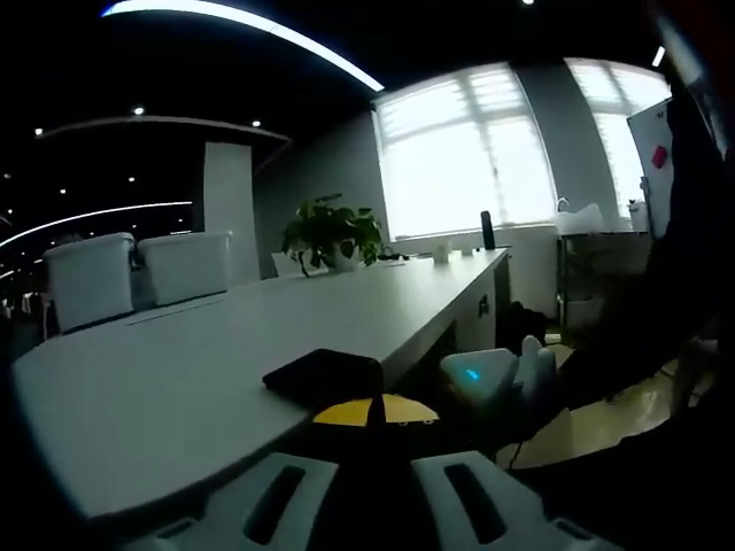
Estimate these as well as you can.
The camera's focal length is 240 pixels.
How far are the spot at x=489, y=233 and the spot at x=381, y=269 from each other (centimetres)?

78.9 cm or so.

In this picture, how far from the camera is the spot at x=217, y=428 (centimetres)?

Depth: 7.8 cm.

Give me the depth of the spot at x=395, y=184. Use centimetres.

245.6 cm from the camera.

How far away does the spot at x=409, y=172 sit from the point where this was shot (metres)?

Around 2.345 m.

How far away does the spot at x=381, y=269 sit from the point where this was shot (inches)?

It's roughly 32.2 in from the lens.

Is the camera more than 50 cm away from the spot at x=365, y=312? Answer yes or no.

no

